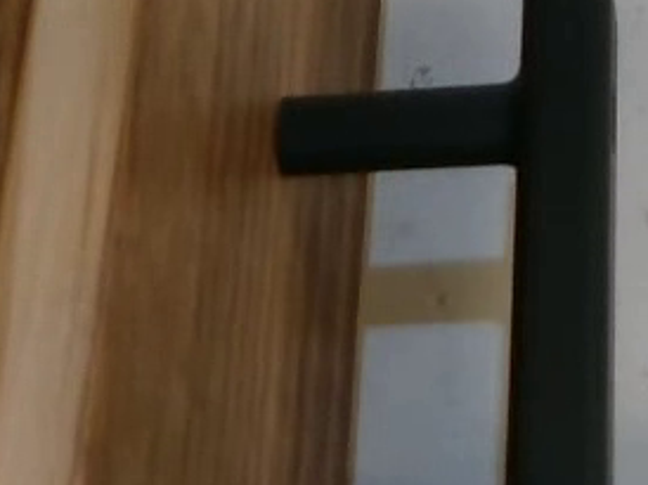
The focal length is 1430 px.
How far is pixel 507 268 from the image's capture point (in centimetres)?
29.3

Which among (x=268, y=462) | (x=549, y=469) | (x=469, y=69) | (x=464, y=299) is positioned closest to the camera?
(x=549, y=469)

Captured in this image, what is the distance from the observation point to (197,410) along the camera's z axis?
0.199m

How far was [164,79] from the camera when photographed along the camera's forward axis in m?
0.195

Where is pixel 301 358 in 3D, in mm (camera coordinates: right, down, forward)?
(-4, 20, 247)

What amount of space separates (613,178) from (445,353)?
0.244 feet

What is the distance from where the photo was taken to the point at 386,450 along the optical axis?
284 mm

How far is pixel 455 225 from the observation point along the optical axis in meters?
0.301

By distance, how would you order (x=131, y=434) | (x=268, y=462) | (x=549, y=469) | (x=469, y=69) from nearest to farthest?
(x=131, y=434), (x=549, y=469), (x=268, y=462), (x=469, y=69)

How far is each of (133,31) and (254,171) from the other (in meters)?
0.045

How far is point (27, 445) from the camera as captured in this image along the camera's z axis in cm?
16.4

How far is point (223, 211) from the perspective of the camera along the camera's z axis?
8.43 inches

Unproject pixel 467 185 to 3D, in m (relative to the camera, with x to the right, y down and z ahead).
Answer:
(0.030, -0.012, 0.305)

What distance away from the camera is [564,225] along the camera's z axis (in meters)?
0.220

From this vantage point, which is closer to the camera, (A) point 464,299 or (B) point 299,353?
(B) point 299,353

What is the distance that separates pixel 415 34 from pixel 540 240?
0.118 metres

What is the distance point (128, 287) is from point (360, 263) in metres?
0.113

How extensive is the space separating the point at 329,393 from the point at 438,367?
35mm

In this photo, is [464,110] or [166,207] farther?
[464,110]

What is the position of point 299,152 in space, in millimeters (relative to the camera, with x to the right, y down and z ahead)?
(-4, -15, 237)

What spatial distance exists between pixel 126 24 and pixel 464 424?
12.5 cm

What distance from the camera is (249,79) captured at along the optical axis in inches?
9.01

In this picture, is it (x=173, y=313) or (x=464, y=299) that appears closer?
(x=173, y=313)
